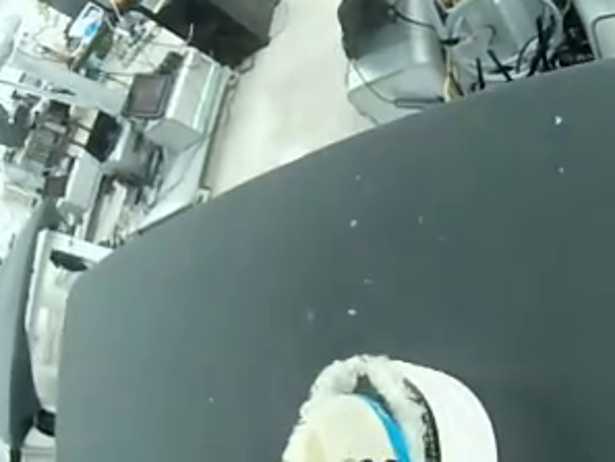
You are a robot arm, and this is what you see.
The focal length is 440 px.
Tell me the distance between the camera and the spot at <94, 102>. Its depth is about 190.3 cm.
Check whether the distance from the camera to the spot at <529, 239> exceeds 41 cm. Write 1 for yes and 0 for no. 0
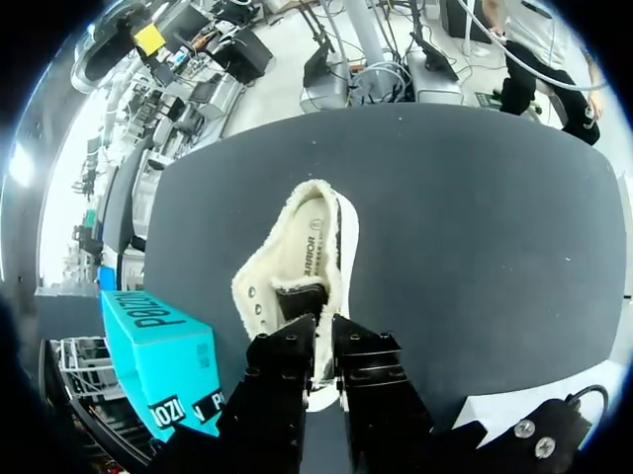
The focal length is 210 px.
Tell me the distance between the camera and the spot at <382, 184>. Its depth is about 23.0 cm.
Check whether the distance from the camera to the teal box at <162, 355> exceeds 40 cm. Write 1 for yes and 0 for no. 0
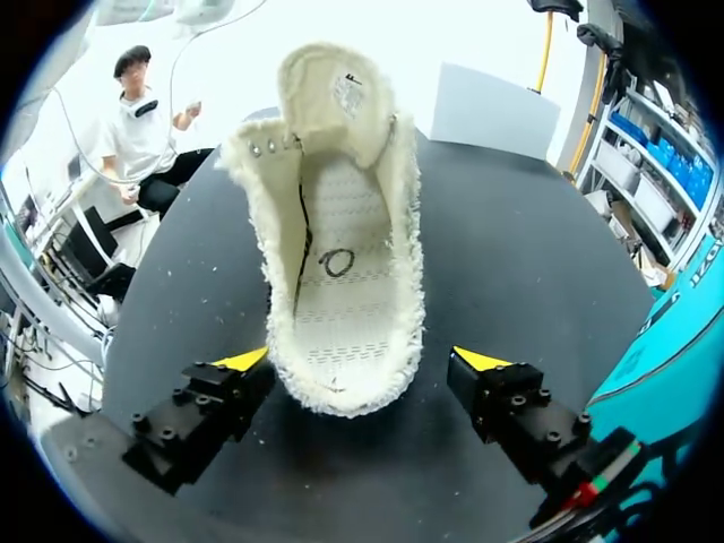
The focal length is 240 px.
Tell me the distance between the camera and the spot at <479, 246>. Its depth is about 18.6 cm.
Check whether the distance from the camera to the spot at <395, 406> exceeds 9 cm. Write 1 for yes and 0 for no. 1
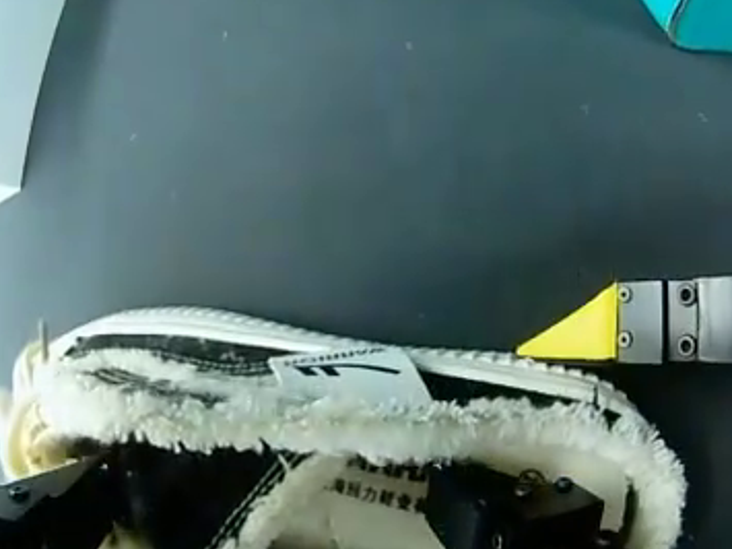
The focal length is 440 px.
Tell me the distance between the camera and the spot at <184, 281>. Its depth is about 18.5 cm.
Check whether the distance from the camera to the spot at <401, 52> exceeds 12 cm. Write 1 for yes and 0 for no. 1
